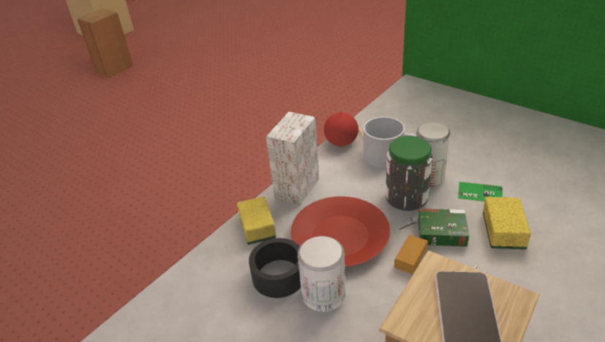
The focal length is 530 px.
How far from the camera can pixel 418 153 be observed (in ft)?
3.22

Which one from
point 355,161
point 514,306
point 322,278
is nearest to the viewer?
point 514,306

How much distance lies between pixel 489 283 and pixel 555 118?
678 mm

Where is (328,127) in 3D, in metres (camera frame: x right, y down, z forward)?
(0.058, -0.099, 1.201)

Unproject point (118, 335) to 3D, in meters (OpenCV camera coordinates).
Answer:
(-0.302, 0.270, 0.867)

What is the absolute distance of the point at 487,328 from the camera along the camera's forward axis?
0.69m

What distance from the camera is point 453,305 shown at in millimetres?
724

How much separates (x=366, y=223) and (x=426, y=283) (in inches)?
10.45

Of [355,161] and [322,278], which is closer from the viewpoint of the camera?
[322,278]

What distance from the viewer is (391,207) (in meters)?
1.06

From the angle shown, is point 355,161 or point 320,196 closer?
point 320,196

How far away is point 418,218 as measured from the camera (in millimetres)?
1005

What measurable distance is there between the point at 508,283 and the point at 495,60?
71.2cm

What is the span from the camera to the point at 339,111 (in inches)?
98.97

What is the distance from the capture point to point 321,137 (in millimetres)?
2353

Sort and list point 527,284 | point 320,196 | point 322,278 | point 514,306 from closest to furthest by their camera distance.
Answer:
1. point 514,306
2. point 322,278
3. point 527,284
4. point 320,196

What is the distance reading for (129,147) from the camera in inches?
94.49

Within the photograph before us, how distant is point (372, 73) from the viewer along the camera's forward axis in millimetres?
2784

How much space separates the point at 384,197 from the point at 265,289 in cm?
33.3

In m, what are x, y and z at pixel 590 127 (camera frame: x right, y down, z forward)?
(0.670, -0.101, 1.227)

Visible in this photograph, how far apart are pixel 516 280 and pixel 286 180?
1.502 feet

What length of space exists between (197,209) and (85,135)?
2.765 ft

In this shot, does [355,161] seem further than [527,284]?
Yes
